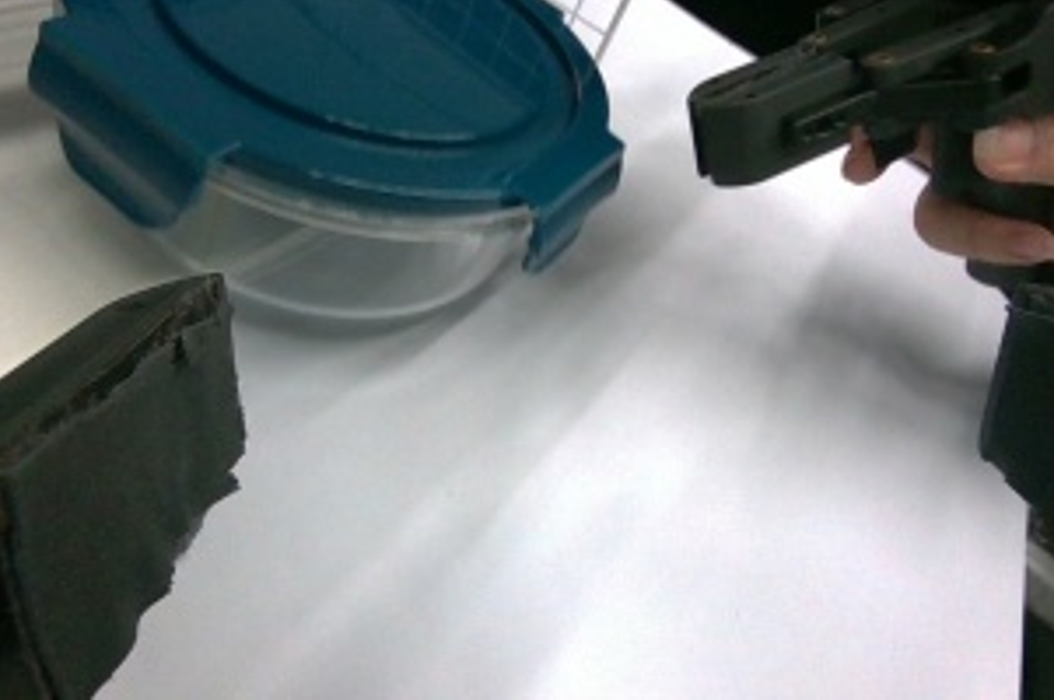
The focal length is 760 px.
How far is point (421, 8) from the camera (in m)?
0.234
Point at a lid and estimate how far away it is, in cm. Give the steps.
Location: (288, 40)
Opposite edges: (44, 34), (604, 96)
Size in pixels = √((604 − 44)² + (96 − 34)²) = 563 px
Real size ≈ 14.4 cm
Depth = focal length × real size / size in pixels = 760 × 14.4 / 563 = 19.4 cm
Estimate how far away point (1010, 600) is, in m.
0.271
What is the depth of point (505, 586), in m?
0.203
